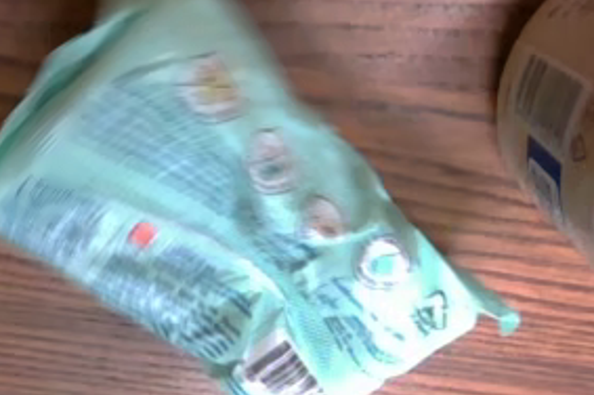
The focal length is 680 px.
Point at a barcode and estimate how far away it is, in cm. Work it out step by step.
Position in the image: (548, 95)
Endpoints: (536, 129), (559, 69)
Span in the image = sqrt((559 - 536)^2 + (129 - 69)^2) = 64 px
True span: about 1.2 cm
Distance = focal length * true span / span in the image = 680 * 1.2 / 64 = 12.8 cm
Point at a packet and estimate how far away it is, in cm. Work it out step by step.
Position in the image: (162, 175)
Endpoints: (52, 52), (383, 383)
Span in the image = sqrt((383 - 52)^2 + (383 - 52)^2) = 468 px
True span: about 9.3 cm
Distance = focal length * true span / span in the image = 680 * 9.3 / 468 = 13.5 cm
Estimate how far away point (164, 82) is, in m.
0.124
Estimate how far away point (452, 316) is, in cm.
13.9
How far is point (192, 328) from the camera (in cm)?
13.6
